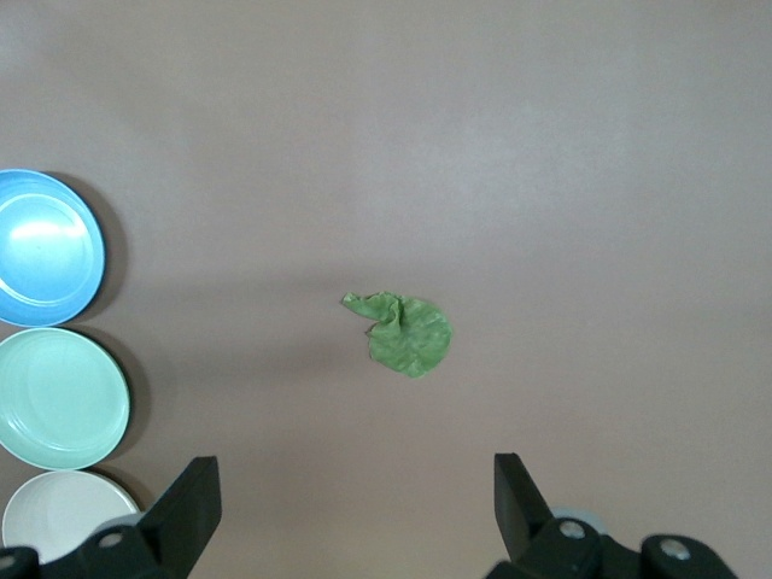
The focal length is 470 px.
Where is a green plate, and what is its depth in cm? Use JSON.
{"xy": [63, 386], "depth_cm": 61.4}
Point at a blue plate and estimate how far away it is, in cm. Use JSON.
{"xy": [52, 246], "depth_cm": 58.5}
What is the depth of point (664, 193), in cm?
56.1
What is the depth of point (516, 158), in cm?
56.1
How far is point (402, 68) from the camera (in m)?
0.549
